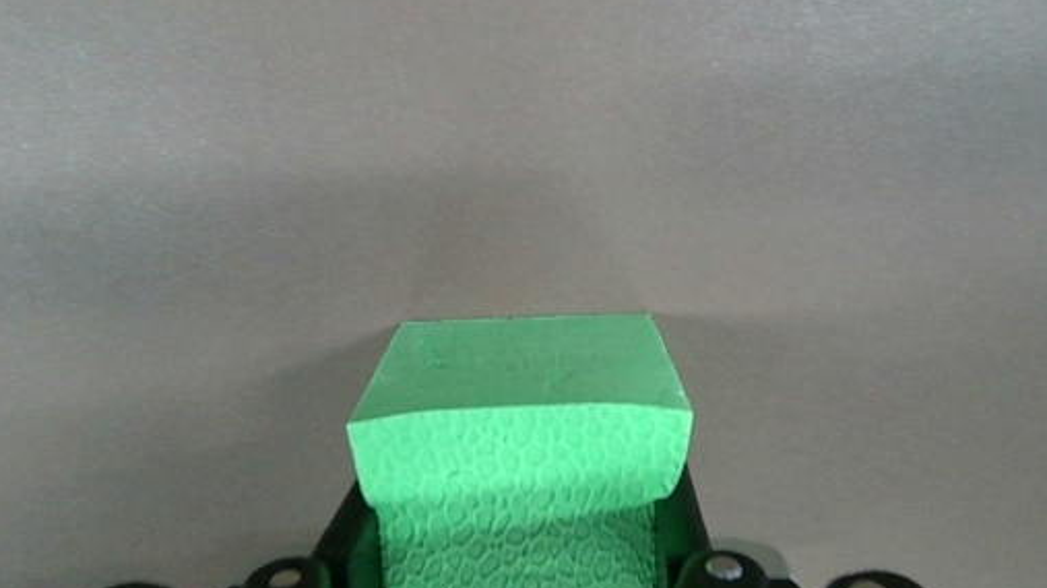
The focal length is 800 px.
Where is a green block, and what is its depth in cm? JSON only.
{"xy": [519, 442], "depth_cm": 13.3}
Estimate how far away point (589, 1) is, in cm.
18.6
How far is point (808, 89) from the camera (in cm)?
19.0
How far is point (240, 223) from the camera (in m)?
0.189
